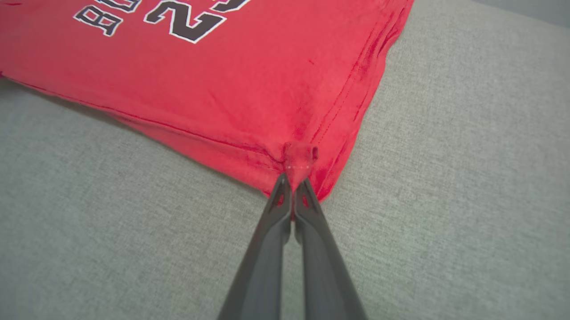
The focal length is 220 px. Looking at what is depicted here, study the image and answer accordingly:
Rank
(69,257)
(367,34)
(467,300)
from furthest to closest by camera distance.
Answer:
(367,34)
(69,257)
(467,300)

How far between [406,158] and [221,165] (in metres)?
0.122

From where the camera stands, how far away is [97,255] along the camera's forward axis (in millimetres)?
132

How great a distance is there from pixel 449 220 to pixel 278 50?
0.172 metres

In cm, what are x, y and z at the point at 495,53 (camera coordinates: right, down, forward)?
(19.5, -9.7, 18.9)

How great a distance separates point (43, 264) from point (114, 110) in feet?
0.372

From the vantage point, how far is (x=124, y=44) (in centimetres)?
19.3

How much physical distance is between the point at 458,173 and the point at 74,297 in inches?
10.00

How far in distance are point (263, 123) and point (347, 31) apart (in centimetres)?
11.7

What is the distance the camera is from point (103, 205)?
142 millimetres

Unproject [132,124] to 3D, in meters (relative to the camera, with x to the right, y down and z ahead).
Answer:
(-0.112, -0.026, 0.160)

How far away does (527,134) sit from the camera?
0.150m

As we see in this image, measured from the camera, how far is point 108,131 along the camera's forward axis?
16.2cm

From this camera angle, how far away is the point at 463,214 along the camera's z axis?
129mm

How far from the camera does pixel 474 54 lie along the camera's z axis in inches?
7.36

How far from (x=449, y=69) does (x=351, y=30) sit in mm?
89

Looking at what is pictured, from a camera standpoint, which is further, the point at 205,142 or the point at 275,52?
the point at 275,52

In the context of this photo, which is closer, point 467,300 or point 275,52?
point 467,300

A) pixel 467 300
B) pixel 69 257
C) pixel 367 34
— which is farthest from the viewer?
pixel 367 34

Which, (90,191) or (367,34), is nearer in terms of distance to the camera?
(90,191)

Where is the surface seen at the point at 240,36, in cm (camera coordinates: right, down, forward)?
(-3.7, -10.7, 18.9)

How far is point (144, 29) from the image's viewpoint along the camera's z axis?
200mm

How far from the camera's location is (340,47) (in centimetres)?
18.0
